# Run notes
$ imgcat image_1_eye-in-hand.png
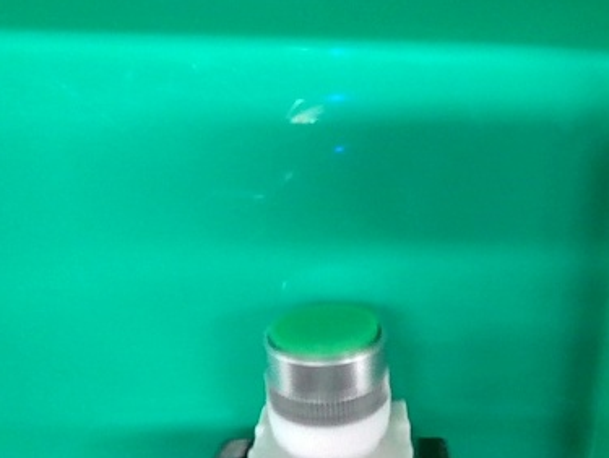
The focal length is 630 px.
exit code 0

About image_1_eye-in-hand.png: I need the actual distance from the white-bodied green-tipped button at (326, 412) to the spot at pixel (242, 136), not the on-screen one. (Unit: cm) My estimate is 6.3 centimeters.
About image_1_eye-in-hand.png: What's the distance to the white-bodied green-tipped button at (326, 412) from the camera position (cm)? Roughly 13.2 centimeters from the viewpoint.
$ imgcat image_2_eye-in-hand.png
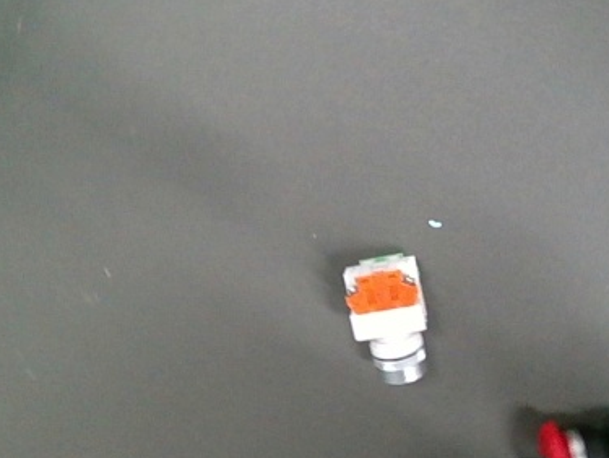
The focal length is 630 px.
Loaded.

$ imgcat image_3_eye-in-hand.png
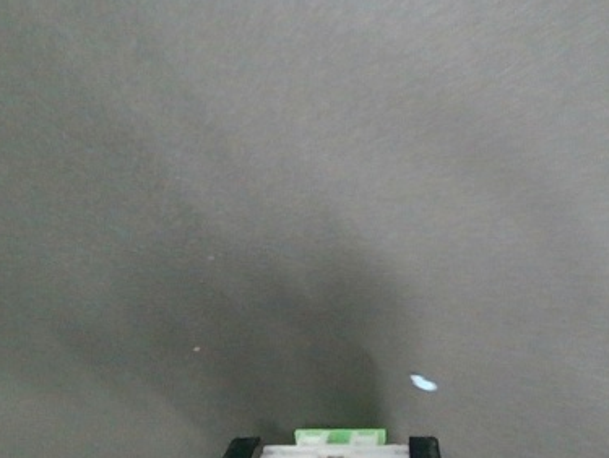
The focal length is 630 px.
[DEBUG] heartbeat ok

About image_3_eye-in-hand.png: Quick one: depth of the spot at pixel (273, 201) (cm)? 17.2 centimeters or so.
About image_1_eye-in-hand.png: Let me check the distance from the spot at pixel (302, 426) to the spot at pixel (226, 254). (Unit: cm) Looks like 4.4 centimeters.
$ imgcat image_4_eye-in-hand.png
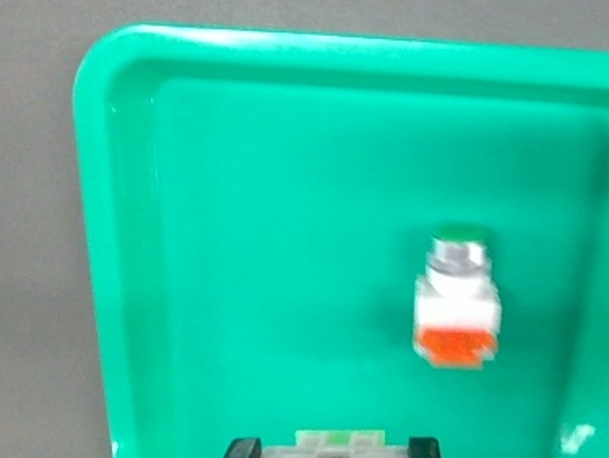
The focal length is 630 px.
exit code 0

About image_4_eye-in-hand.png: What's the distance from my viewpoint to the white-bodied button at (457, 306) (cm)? Approximately 28.2 centimeters.
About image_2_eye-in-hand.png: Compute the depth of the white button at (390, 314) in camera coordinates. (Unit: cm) That's 31.0 centimeters.
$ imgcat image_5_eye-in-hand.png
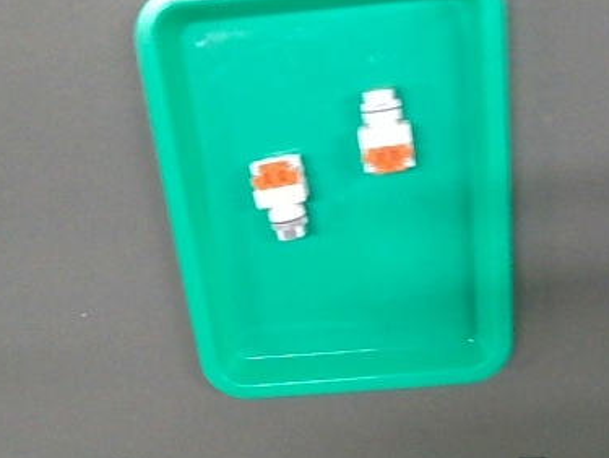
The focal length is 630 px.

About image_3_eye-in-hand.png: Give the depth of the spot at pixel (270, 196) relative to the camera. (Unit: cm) 17.1 centimeters from the camera.
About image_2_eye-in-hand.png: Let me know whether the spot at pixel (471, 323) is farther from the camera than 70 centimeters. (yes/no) no
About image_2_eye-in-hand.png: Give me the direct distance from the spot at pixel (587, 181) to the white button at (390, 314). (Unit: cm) approx 11.9 centimeters
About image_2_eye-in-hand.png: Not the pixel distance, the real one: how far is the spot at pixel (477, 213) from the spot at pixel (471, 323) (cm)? Straight line: 6.2 centimeters.
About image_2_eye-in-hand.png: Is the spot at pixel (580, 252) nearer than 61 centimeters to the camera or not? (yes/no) yes
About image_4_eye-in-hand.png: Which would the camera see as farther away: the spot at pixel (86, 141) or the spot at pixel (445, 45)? I think the spot at pixel (86, 141).
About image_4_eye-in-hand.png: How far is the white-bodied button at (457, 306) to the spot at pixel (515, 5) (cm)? Straight line: 13.3 centimeters.
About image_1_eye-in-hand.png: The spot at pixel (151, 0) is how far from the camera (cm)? Around 12.4 centimeters.
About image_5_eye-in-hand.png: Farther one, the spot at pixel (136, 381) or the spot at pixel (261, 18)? the spot at pixel (136, 381)
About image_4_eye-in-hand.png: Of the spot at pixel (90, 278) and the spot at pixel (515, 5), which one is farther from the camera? The spot at pixel (90, 278) is the farther one.
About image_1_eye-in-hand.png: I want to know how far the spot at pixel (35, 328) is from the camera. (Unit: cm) Somewhere near 16.0 centimeters.
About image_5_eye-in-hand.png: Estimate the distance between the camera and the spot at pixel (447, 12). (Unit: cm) The depth is 46.6 centimeters.
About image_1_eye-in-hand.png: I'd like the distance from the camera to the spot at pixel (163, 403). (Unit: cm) It's 16.3 centimeters away.
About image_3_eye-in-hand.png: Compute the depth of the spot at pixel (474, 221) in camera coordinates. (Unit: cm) Roughly 16.2 centimeters.
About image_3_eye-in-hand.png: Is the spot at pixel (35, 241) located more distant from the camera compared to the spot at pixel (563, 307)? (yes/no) yes
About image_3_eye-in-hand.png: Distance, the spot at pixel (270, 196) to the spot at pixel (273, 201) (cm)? The distance is about 0.2 centimeters.
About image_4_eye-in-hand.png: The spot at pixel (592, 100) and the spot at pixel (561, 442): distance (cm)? About 18.1 centimeters, straight-line.
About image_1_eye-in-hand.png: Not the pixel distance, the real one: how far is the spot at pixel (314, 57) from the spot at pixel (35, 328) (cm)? Roughly 9.4 centimeters.
